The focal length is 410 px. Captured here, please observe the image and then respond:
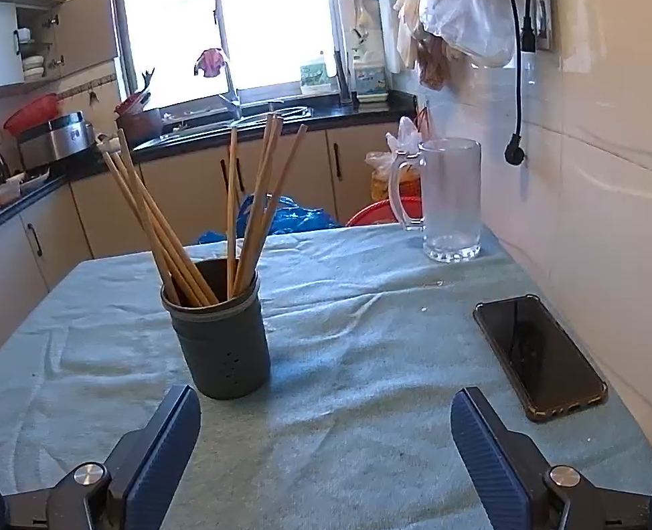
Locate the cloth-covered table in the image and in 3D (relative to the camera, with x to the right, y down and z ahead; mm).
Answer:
(365, 328), at (40, 65, 412)

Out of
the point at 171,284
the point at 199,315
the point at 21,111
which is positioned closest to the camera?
the point at 199,315

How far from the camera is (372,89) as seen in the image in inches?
68.91

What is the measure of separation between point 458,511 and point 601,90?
504 millimetres

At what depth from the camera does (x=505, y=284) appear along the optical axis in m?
0.456

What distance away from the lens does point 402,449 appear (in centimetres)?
27.5

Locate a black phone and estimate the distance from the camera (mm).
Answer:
(539, 355), 329 mm

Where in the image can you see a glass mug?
(448, 201)

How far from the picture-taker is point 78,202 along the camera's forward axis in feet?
4.945

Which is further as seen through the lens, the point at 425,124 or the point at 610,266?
the point at 425,124

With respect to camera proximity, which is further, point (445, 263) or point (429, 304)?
point (445, 263)

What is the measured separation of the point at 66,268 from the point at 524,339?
1.629 meters

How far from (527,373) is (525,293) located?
0.475 ft

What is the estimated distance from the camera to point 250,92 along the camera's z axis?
6.266ft

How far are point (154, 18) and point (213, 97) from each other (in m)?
0.576

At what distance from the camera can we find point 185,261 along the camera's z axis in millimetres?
343

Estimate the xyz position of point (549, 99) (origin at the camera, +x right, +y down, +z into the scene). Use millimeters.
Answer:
(349, -263, 539)

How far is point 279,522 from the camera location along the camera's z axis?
229mm

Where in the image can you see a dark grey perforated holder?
(222, 338)

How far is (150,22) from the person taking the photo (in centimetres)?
175.0

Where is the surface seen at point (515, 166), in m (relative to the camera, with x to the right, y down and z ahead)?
(0.361, -0.191, 0.712)
